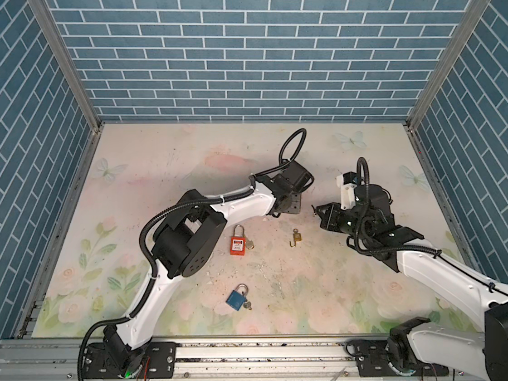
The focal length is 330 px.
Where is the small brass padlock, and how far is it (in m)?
(297, 236), 0.942 m
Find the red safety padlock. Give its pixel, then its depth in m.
(238, 243), 0.917 m
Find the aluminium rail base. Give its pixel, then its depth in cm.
(24, 379), 73.2 cm
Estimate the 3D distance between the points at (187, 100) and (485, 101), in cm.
90.4
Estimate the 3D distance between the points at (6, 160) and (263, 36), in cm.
75.5
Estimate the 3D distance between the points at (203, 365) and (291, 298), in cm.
25.5
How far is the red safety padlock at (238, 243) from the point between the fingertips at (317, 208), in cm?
23.6
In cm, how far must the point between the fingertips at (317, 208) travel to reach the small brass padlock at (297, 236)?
11.6
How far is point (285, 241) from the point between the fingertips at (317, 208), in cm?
14.0
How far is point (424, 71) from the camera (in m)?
1.11
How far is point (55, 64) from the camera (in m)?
1.03
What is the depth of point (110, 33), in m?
0.99
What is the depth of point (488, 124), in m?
0.90
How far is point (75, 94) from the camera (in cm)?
114.3
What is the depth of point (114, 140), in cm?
119.4
